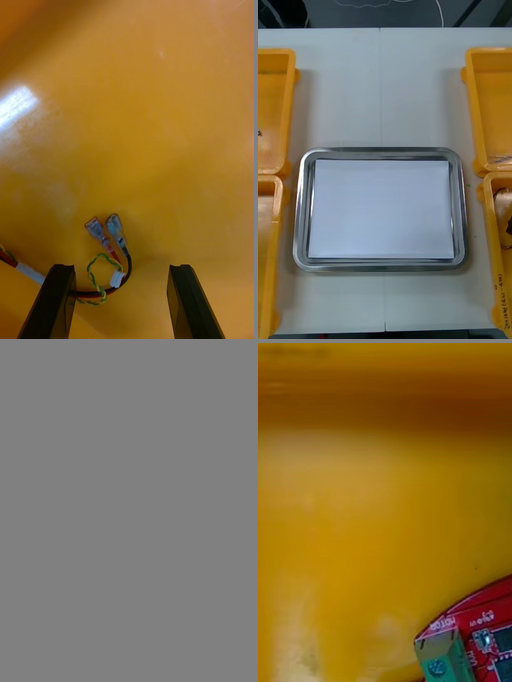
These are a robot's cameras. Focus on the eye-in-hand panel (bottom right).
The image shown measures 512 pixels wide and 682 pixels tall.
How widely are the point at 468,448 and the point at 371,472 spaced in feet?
0.070

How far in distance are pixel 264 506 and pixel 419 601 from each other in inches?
1.62

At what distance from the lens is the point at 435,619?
11.0 centimetres

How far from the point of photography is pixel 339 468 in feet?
0.354

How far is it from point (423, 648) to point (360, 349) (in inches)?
2.52

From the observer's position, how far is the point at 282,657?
120mm

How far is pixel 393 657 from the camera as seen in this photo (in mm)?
116

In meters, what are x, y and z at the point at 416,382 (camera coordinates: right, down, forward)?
(0.007, -0.027, 0.103)

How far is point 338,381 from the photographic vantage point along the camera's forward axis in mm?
105

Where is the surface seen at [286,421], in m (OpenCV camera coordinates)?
(-0.021, -0.019, 0.108)

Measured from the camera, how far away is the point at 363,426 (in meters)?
0.106

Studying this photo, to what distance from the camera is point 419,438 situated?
10.4 cm

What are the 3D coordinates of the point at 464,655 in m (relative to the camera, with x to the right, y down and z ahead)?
(0.018, 0.032, 0.105)

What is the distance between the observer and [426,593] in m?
0.111

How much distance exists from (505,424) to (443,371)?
0.017 meters

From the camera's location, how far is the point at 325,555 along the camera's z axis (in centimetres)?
11.3

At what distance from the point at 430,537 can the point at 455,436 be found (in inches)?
0.88
